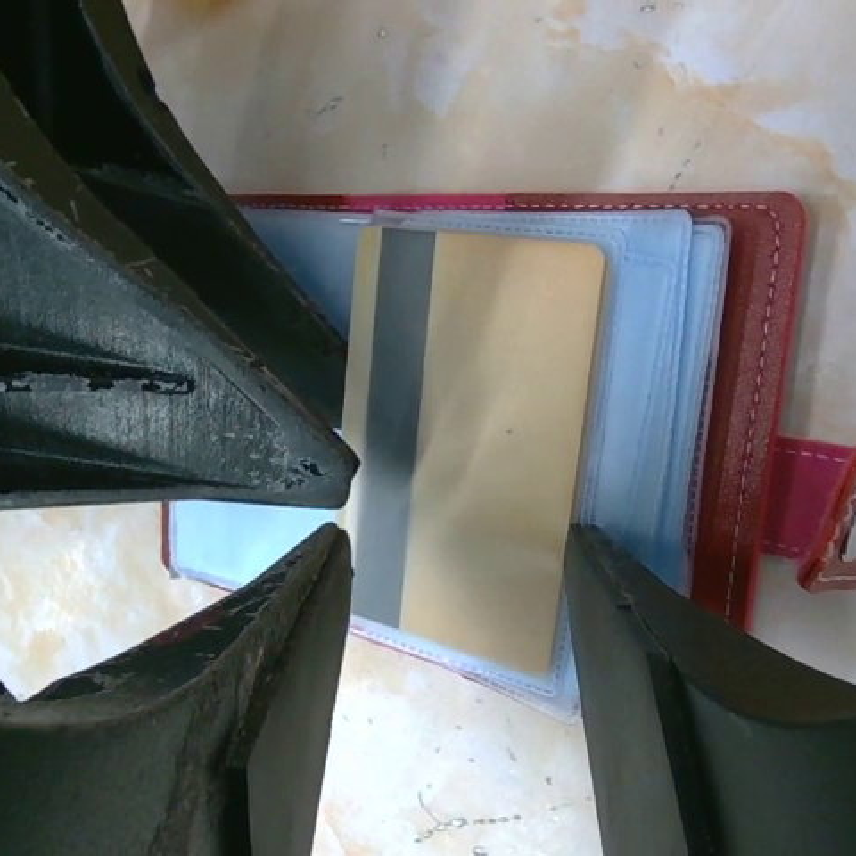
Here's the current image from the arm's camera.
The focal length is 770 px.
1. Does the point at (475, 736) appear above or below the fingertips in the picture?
Below
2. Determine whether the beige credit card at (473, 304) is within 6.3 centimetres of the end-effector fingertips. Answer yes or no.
Yes
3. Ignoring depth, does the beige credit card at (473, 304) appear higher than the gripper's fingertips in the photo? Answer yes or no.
Yes
